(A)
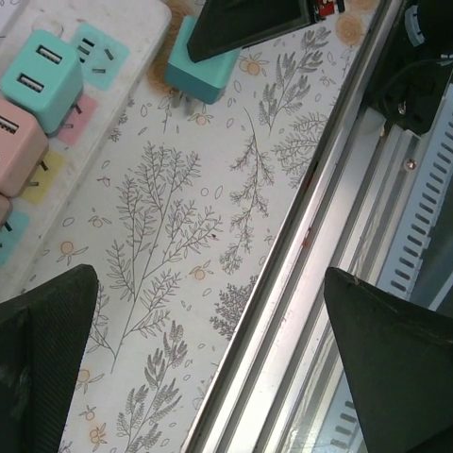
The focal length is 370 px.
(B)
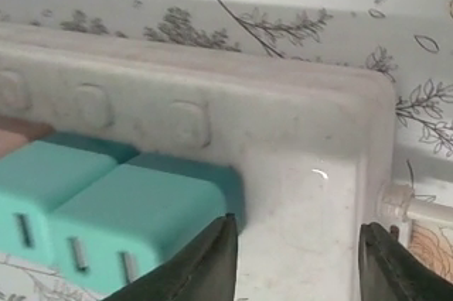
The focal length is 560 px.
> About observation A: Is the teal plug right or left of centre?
Left.
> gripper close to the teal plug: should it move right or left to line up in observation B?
Left.
